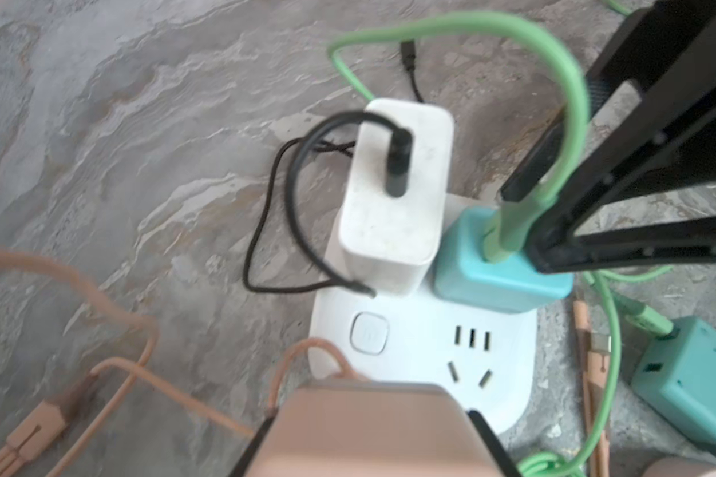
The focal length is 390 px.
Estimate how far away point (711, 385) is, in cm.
16.5
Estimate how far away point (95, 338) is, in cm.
19.0
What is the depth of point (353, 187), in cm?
11.9
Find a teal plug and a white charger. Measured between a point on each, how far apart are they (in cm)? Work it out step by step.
Teal plug: pixel (703, 380), depth ≈ 16.6 cm
White charger: pixel (387, 230), depth ≈ 11.6 cm
Gap in the image plane ≈ 15.3 cm
Depth gap = 16.6 - 11.6 = 5.0 cm
Total distance = √(gap in the image plane² + depth gap²) = √(15.3² + 5.0²) = 16.1 cm
